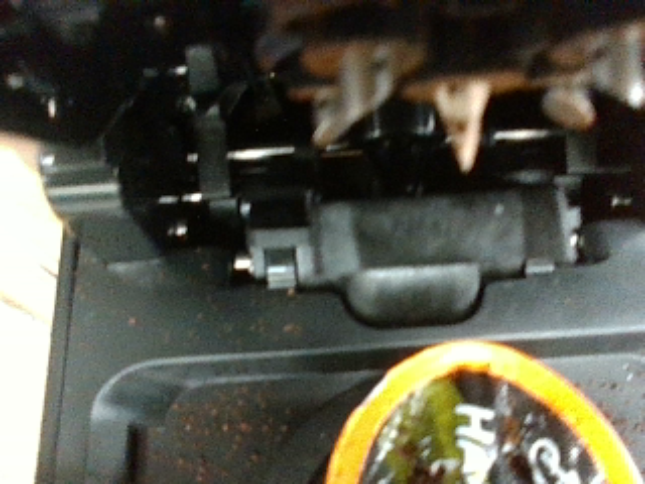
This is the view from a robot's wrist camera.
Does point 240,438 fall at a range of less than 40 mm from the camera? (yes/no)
no
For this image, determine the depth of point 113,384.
It's 97 mm away.
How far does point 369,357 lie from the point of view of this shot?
About 101 mm.
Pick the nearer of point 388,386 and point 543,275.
Point 388,386, I think.
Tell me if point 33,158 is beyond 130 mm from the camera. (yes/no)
no
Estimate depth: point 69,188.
88 mm or so.
